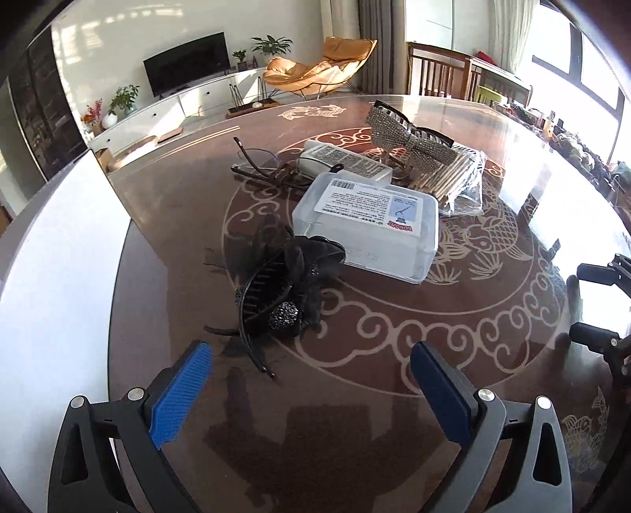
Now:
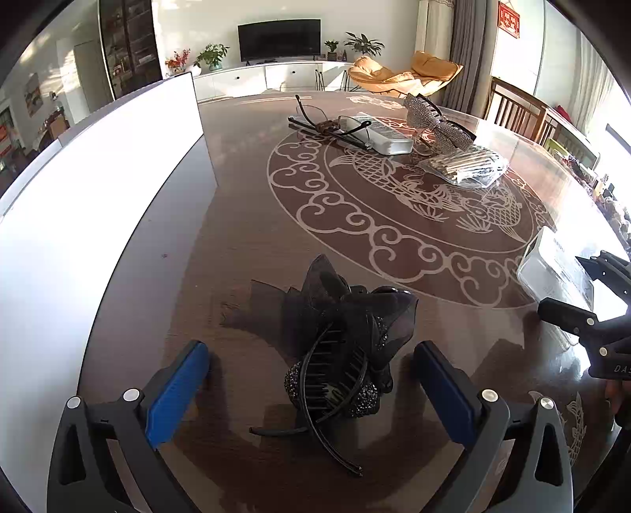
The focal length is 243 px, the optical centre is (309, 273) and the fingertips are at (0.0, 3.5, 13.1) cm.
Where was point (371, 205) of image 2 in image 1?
[380, 296]
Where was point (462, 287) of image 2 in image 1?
[496, 362]
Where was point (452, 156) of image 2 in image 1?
[434, 174]
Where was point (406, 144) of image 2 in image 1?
[386, 178]
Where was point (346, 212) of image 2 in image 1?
[354, 319]
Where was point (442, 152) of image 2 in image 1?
[421, 170]
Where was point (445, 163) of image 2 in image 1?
[431, 187]
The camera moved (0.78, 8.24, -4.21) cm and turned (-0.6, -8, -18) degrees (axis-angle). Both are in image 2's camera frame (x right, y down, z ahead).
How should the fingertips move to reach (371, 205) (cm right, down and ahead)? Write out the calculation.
Match in image 1: (380, 296)
Lens distortion: small
Without the rotation = (380, 296) rotated by (0.6, 8, 18) degrees = (407, 322)
Parallax in y = 322 − 205 = 117 px
Pixels from centre = 322 − 273 = 49 px
Depth = (focal length × move down − pixels from centre × move ahead) / parallax = (243 × 8.24 − 49 × (-4.21)) / 117 = (2002.32 − (-206.29)) / 117 = 2208.61 / 117 = 18.9 cm
Right of the camera ≈ 5.1 cm
Down from the camera ≈ -5.5 cm
Offset = (right, down, depth) − fingertips = (5.1, -5.5, 18.9) − (0.0, 3.5, 13.1) = (5.1, -9.0, 5.8) cm
Between the fingers? no
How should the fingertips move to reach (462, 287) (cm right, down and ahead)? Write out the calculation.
Match in image 1: (496, 362)
Lens distortion: too large to triangulate
Estimated depth ≈ 13.9 cm
Right of the camera ≈ 10.2 cm
Down from the camera ≈ 1.0 cm
Offset = (right, down, depth) − fingertips = (10.2, 1.0, 13.9) − (0.0, 3.5, 13.1) = (10.2, -2.5, 0.8) cm
Between the fingers? no
